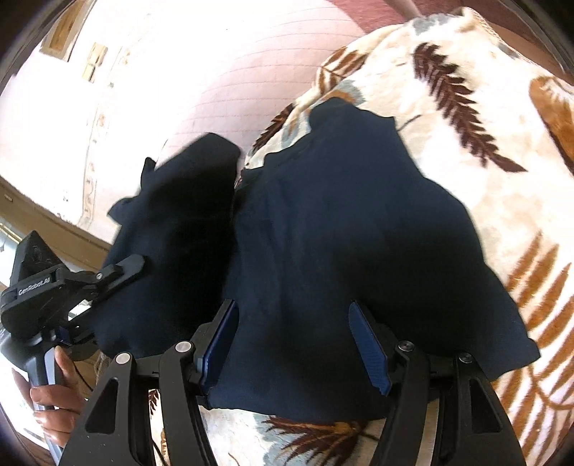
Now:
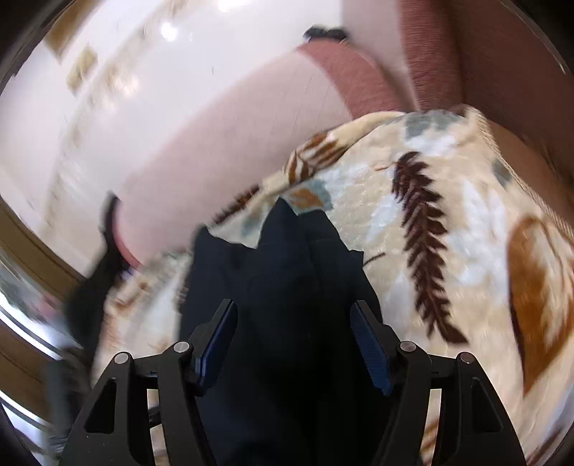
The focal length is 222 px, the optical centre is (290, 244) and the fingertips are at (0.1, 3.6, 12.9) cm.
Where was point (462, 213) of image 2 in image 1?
[480, 74]
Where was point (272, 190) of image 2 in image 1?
[306, 102]
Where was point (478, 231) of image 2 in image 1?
[500, 85]
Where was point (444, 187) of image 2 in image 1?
[458, 58]
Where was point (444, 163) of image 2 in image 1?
[453, 43]
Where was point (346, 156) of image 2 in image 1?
[368, 61]
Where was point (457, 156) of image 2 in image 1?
[463, 37]
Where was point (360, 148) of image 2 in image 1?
[379, 52]
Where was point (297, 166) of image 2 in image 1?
[325, 77]
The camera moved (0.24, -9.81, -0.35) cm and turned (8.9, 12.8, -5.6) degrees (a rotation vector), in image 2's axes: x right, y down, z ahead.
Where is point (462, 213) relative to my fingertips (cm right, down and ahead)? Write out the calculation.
In image 1: (480, 74)
Lens distortion: too large to triangulate
Estimated depth ≈ 16.7 cm
Right of the camera ≈ 16.9 cm
Down from the camera ≈ -3.1 cm
Offset = (right, down, depth) - fingertips = (16.9, -3.1, 16.7) - (0.1, 3.6, 12.9) = (16.8, -6.7, 3.8) cm
Between the fingers? no
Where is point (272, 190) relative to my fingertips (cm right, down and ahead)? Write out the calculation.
In image 1: (306, 102)
Lens distortion: too large to triangulate
Estimated depth ≈ 35.5 cm
Right of the camera ≈ -3.0 cm
Down from the camera ≈ -9.0 cm
Offset = (right, down, depth) - fingertips = (-3.0, -9.0, 35.5) - (0.1, 3.6, 12.9) = (-3.1, -12.6, 22.6) cm
Between the fingers? no
